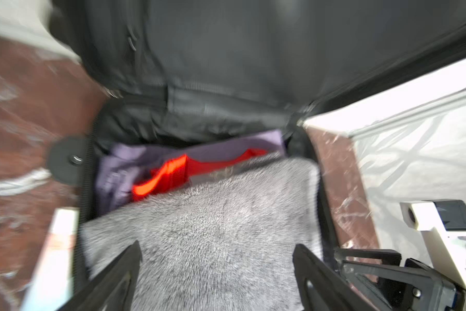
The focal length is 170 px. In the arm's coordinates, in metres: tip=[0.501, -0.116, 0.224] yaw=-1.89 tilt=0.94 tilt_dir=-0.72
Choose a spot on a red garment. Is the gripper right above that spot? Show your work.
Red garment: pixel (173, 174)
Where the gripper would land: (165, 242)
Gap right in the picture: about 0.006 m
Gap up in the picture: about 0.075 m
Picture right, in the arm's axes = (cos(yaw), sin(yaw)) = (cos(-1.89), sin(-1.89)) = (-0.314, -0.949)
Picture up, in the arm's axes = (-sin(yaw), cos(yaw)) = (0.949, -0.314)
Move = gap right * picture right + gap up * picture up = 0.006 * (-0.314, -0.949) + 0.075 * (0.949, -0.314) = (0.069, -0.029) m
Goal = tip + move = (0.501, -0.116) + (0.069, -0.029) = (0.570, -0.145) m
Distance to move = sqrt(0.069^2 + (-0.029)^2) = 0.075 m
Lined up (within 0.02 m)? 0.075 >= 0.02, so no
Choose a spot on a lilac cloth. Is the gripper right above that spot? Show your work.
Lilac cloth: pixel (125, 167)
Where the gripper would land: (165, 242)
Gap right in the picture: about -0.050 m
Gap up in the picture: about 0.071 m
Picture right, in the arm's axes = (cos(yaw), sin(yaw)) = (cos(-1.89), sin(-1.89)) = (-0.314, -0.949)
Picture up, in the arm's axes = (-sin(yaw), cos(yaw)) = (0.949, -0.314)
Move = gap right * picture right + gap up * picture up = -0.050 * (-0.314, -0.949) + 0.071 * (0.949, -0.314) = (0.083, 0.025) m
Goal = tip + move = (0.501, -0.116) + (0.083, 0.025) = (0.584, -0.091) m
Distance to move = sqrt(0.083^2 + 0.025^2) = 0.087 m
Lined up (within 0.02 m)? 0.087 >= 0.02, so no
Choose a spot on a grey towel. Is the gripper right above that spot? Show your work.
Grey towel: pixel (218, 233)
Where the gripper would land: (165, 242)
Gap right in the picture: about 0.063 m
Gap up in the picture: about 0.007 m
Picture right, in the arm's axes = (cos(yaw), sin(yaw)) = (cos(-1.89), sin(-1.89)) = (-0.314, -0.949)
Picture up, in the arm's axes = (-sin(yaw), cos(yaw)) = (0.949, -0.314)
Move = gap right * picture right + gap up * picture up = 0.063 * (-0.314, -0.949) + 0.007 * (0.949, -0.314) = (-0.013, -0.062) m
Goal = tip + move = (0.501, -0.116) + (-0.013, -0.062) = (0.488, -0.178) m
Distance to move = sqrt((-0.013)^2 + (-0.062)^2) = 0.063 m
Lined up (within 0.02 m)? 0.063 >= 0.02, so no
